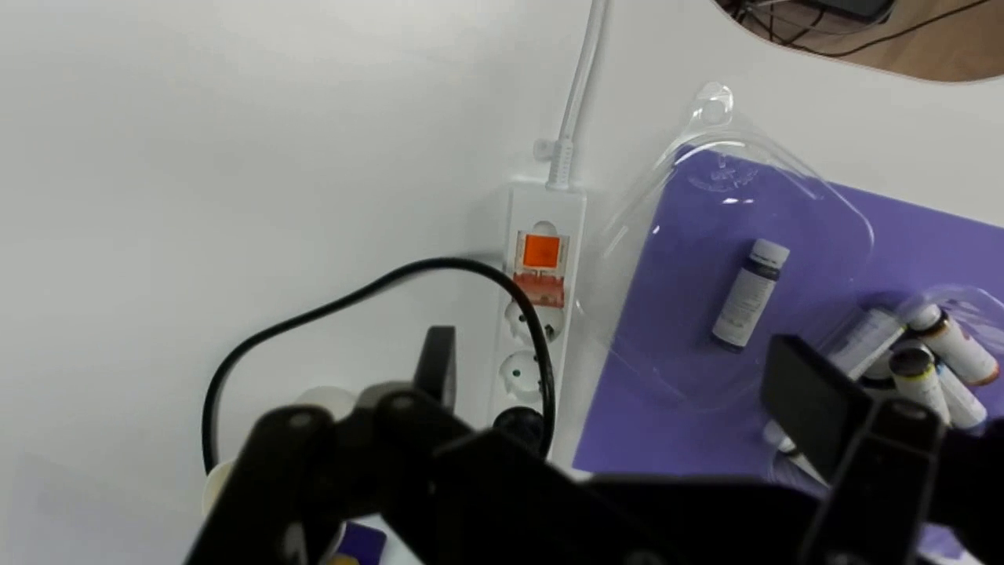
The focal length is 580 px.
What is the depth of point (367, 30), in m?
0.36
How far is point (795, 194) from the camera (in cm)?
38.3
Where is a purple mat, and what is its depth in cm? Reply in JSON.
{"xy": [667, 439], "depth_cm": 44.9}
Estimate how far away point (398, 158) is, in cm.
38.8
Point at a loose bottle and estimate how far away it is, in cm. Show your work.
Pixel: (749, 293)
Endpoints: (726, 344), (773, 242)
Apparent span = sqrt((773 - 726)**2 + (344 - 242)**2) = 112 px
Real span ~ 7.6 cm
Depth = focal length * real span / apparent span = 580 * 7.6 / 112 = 39.4 cm
